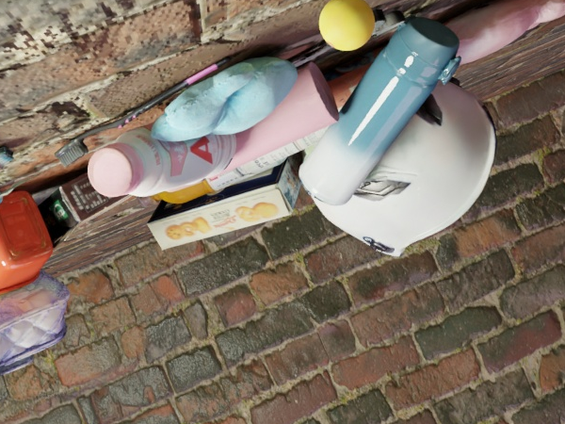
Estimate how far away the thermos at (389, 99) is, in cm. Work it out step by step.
Edge pixels: (444, 25), (317, 200)
Real size across the view ≈ 21.4 cm
Size in pixels = √((444 − 317)² + (200 − 25)²) = 216 px
Focal length ≈ 860 px
Distance from the camera = focal length × real size / size in pixels = 860 × 21.4 / 216 = 85.2 cm
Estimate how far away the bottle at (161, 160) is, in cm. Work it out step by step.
Edge pixels: (89, 159), (231, 159)
Real size across the view ≈ 12.4 cm
Size in pixels = 231 − 89 = 142 px
Distance from the camera = focal length × real size / size in pixels = 860 × 12.4 / 142 = 75.1 cm
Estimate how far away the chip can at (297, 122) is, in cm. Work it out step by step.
Edge pixels: (232, 176), (366, 64)
Real size across the view ≈ 18.9 cm
Size in pixels = √((366 − 232)² + (176 − 64)²) = 175 px
Distance from the camera = focal length × real size / size in pixels = 860 × 18.9 / 175 = 92.9 cm
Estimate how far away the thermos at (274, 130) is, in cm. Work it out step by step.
Edge pixels: (320, 71), (219, 173)
Real size across the view ≈ 14.5 cm
Size in pixels = √((320 − 219)² + (173 − 71)²) = 144 px
Distance from the camera = focal length × real size / size in pixels = 860 × 14.5 / 144 = 86.6 cm
